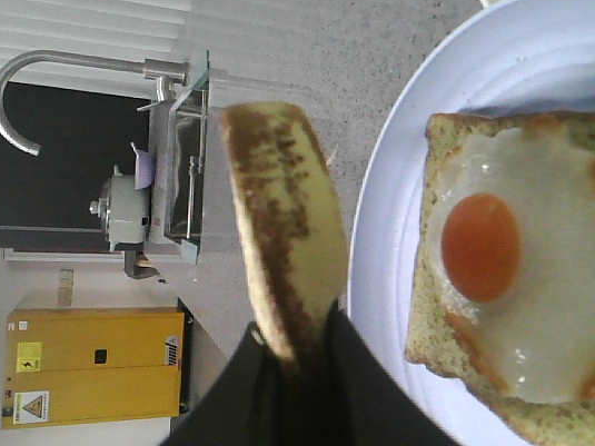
Q1. Work out how far pixel (306, 234) is from the camera's viewpoint. Reply in plain English.
A1. Its depth is about 10.2 centimeters.

Q2. Checking: how far is pixel (306, 234) from pixel (246, 78)? Reply in plain English.
A2. I'd say 62.3 centimeters.

Q3. Would you say pixel (237, 270) is behind pixel (575, 397), depth-wise, from the camera's view? Yes or no?
A3. Yes

Q4. How far does the camera sit from pixel (263, 375)? Reply in plain English.
A4. That's 8.9 centimeters.

Q5. Depth reading at pixel (427, 5)? Reply in plain English.
A5. Roughly 30.8 centimeters.

Q6. closest to cam between pixel (246, 78) and pixel (353, 374)? Reply in plain English.
A6. Looks like pixel (353, 374).

